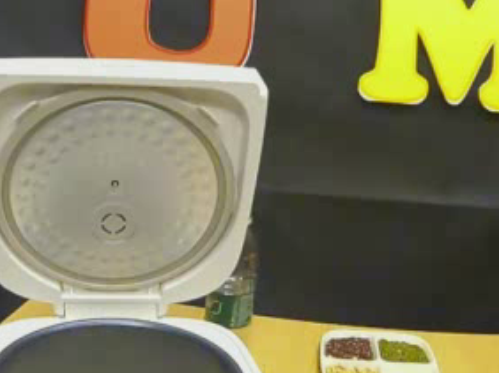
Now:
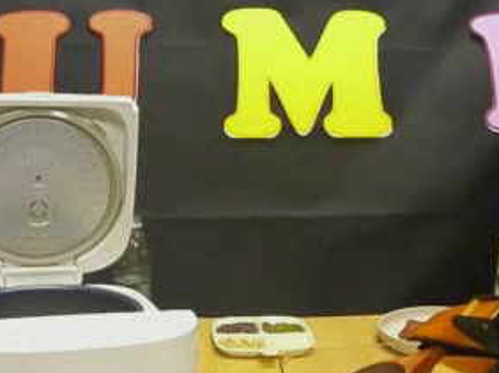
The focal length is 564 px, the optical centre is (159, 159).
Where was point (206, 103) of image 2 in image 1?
[338, 53]
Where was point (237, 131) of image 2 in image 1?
[374, 93]
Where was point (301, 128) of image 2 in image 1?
[452, 95]
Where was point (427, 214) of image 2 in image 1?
out of view
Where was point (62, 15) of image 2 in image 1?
out of view
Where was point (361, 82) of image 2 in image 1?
out of view
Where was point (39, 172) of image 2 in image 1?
[116, 174]
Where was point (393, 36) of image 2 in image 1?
out of view
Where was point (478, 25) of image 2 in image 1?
out of view
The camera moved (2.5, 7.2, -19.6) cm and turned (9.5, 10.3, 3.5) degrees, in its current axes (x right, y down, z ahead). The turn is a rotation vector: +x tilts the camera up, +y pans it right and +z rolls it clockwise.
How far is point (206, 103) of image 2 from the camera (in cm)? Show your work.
Same point in image 1: (338, 53)
Lens distortion: too large to triangulate
Estimated depth ~ 104.6 cm
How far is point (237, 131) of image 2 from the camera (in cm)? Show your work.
Same point in image 1: (374, 93)
Lens distortion: too large to triangulate
Estimated depth ~ 104.1 cm
